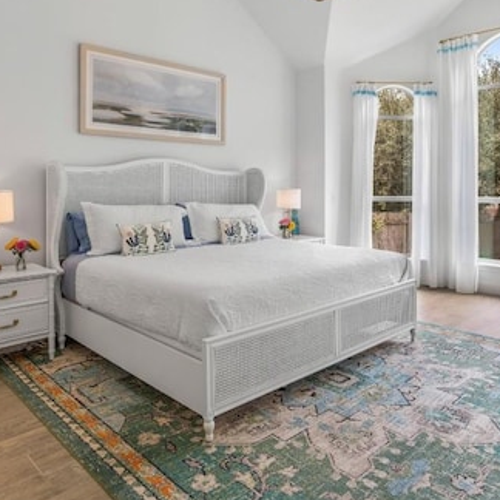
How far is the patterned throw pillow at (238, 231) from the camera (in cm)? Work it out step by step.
Edges: (219, 230), (259, 228)
Real size ≈ 36.0 cm
Apparent size = √((259 − 219)² + (230 − 228)²) = 40 px
Focal length ≈ 460 px
Distance = focal length × real size ÷ apparent size = 460 × 36.0 ÷ 40 = 414.0 cm
